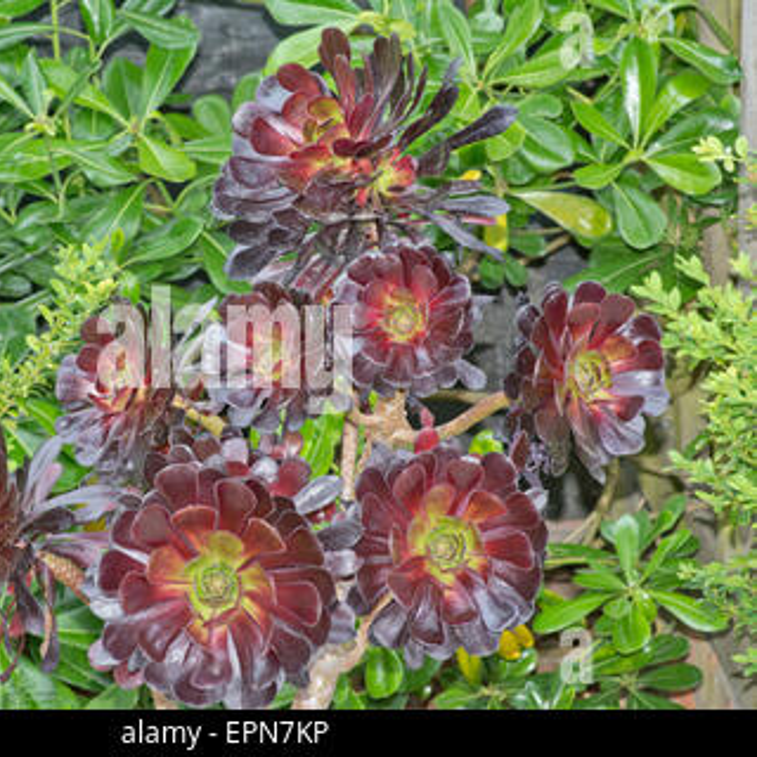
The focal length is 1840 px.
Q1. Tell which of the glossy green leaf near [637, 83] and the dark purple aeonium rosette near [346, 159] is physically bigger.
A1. The dark purple aeonium rosette

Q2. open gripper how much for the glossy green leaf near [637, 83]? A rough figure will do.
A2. 1 inch

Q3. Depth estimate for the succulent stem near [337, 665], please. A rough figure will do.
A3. 44 inches

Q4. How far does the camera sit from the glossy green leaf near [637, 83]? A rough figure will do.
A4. 59 inches

